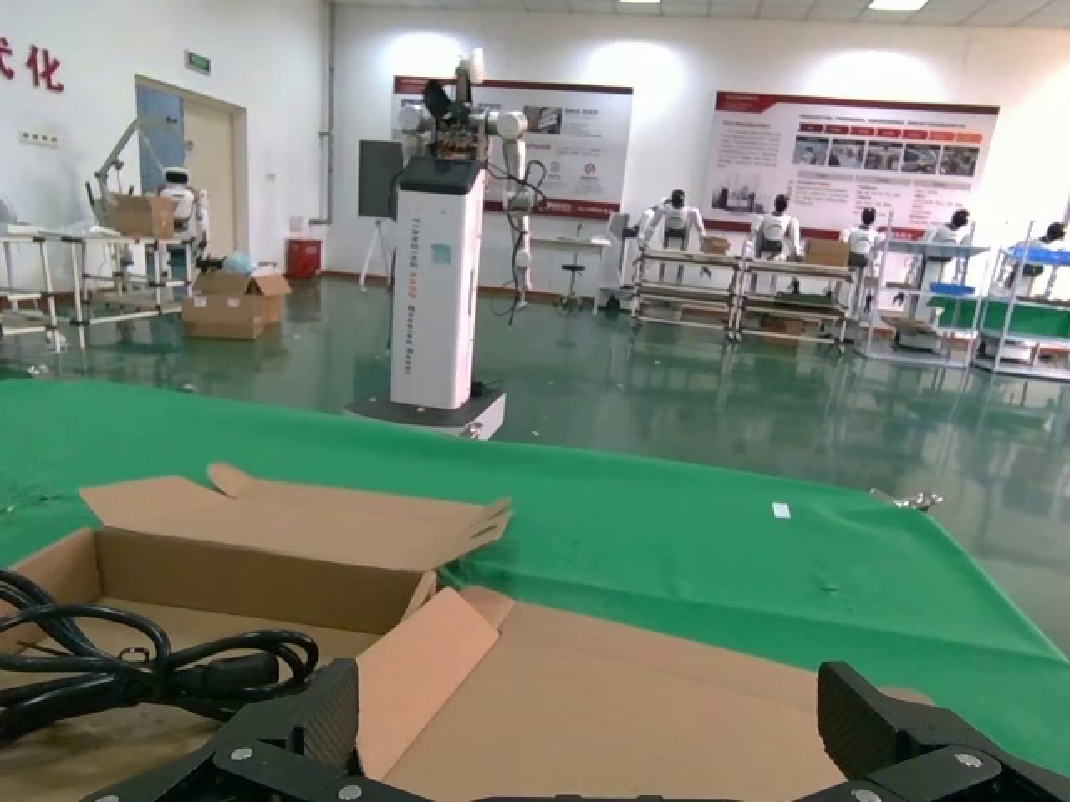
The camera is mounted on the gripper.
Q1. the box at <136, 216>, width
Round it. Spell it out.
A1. twenty-seven centimetres

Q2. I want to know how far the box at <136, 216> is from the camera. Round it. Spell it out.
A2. four hundred fifty-three centimetres

